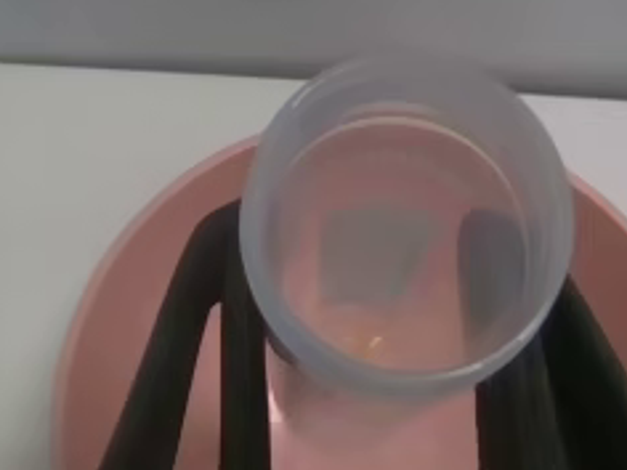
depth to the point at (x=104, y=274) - 20.1cm
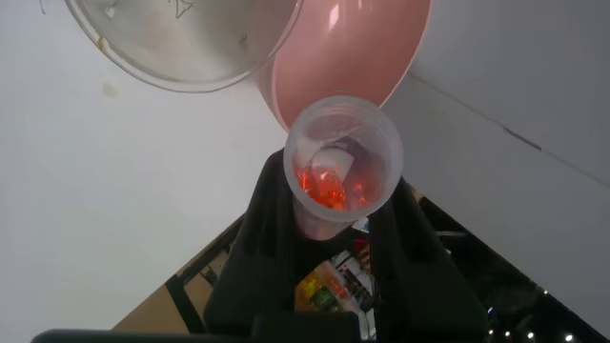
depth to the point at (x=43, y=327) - 29.1cm
